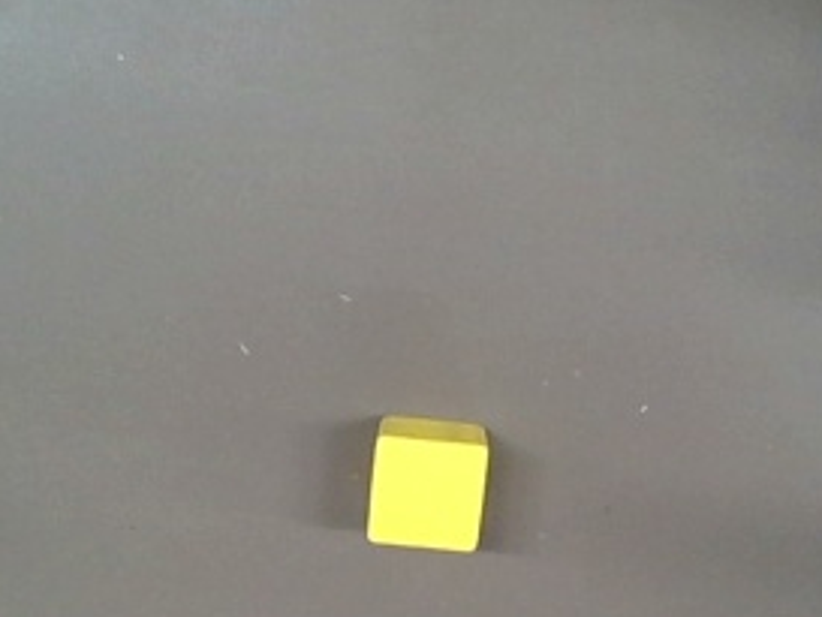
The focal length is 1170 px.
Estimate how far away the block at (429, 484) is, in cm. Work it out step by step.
Actual size ≈ 5.2 cm
Edge pixels: (368, 478), (485, 490)
Size in the image = √((485 - 368)² + (490 - 478)²) = 118 px
Depth = focal length · actual size / size in the image = 1170 · 5.2 / 118 = 51.6 cm
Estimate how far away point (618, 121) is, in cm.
53.7
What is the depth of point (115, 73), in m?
0.54
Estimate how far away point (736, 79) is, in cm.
53.3
